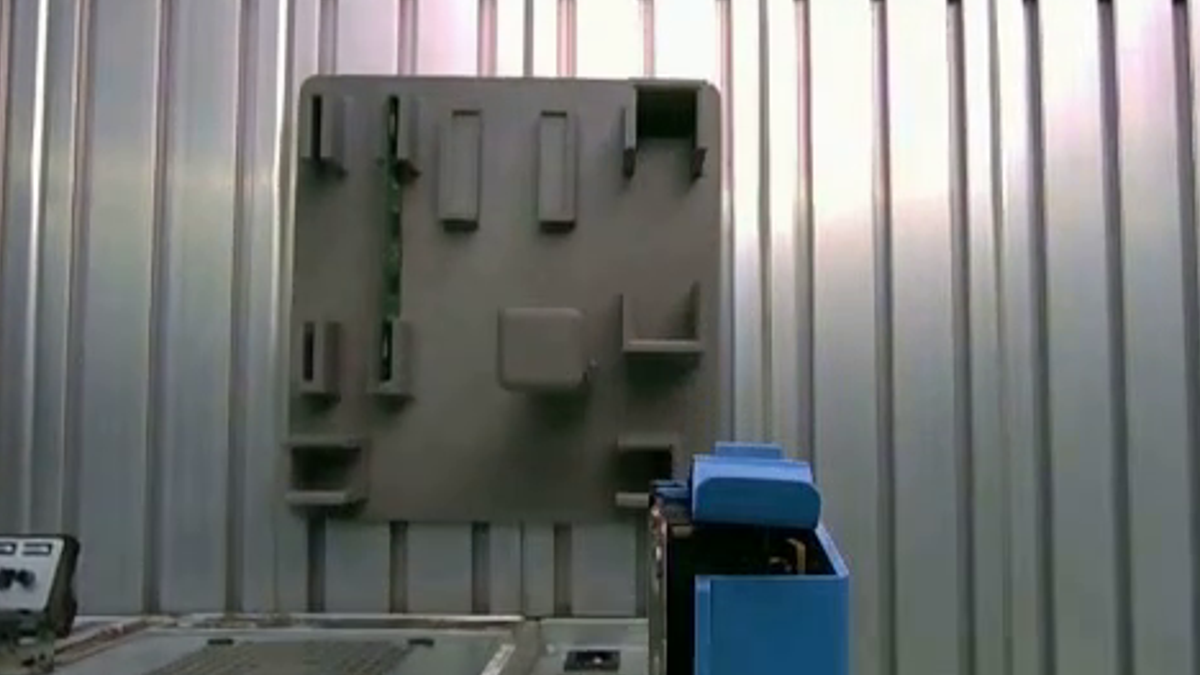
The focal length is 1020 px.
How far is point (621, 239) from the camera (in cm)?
49.4
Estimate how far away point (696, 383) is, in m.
0.49
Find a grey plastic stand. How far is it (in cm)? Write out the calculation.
Pixel: (506, 242)
Edges: (503, 519), (510, 80)
Span in the image = √((510 − 503)² + (519 − 80)²) = 439 px
True span ≈ 21.3 cm
Distance from the camera = focal length × true span ÷ span in the image = 1020 × 21.3 ÷ 439 = 49.5 cm
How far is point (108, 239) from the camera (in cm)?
49.2
